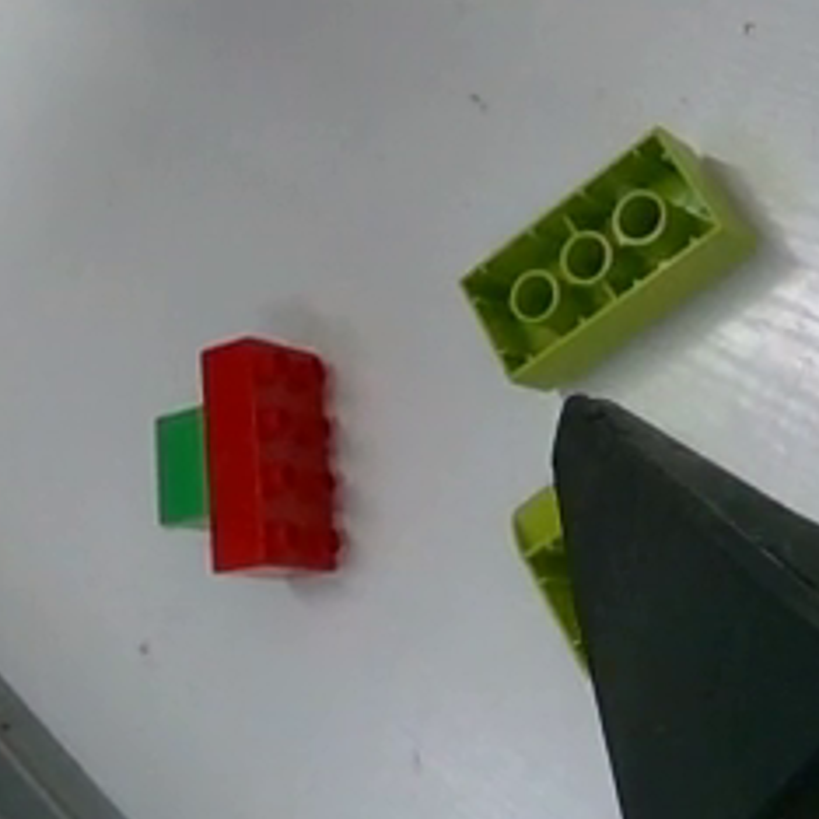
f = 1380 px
Sliding the red lego @ 271,435 over to the yellow-green lego @ 652,229 would move it in the image in this vertical direction: up.
To reach the red lego @ 271,435, the yellow-green lego @ 652,229 would have to move horizontally in the image, toward the left.
